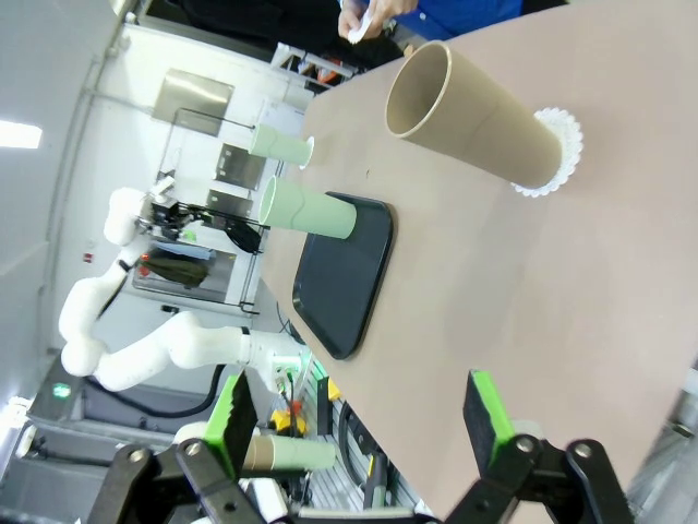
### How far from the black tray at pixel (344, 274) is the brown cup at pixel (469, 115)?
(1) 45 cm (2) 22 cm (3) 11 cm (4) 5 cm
1

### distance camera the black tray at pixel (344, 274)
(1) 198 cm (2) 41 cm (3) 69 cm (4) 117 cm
3

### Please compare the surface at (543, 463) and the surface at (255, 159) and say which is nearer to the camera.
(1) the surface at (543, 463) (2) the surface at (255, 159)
1

